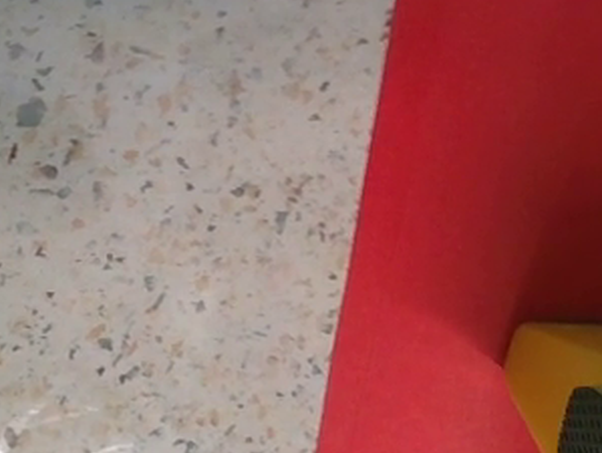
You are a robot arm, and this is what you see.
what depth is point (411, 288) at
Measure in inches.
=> 7.1 inches
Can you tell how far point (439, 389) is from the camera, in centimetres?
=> 19.1 centimetres
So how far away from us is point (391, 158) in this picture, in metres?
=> 0.168 metres
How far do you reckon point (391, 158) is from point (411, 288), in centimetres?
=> 3.2 centimetres
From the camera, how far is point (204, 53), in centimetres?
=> 13.3 centimetres
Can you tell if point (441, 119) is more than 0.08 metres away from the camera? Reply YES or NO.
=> YES
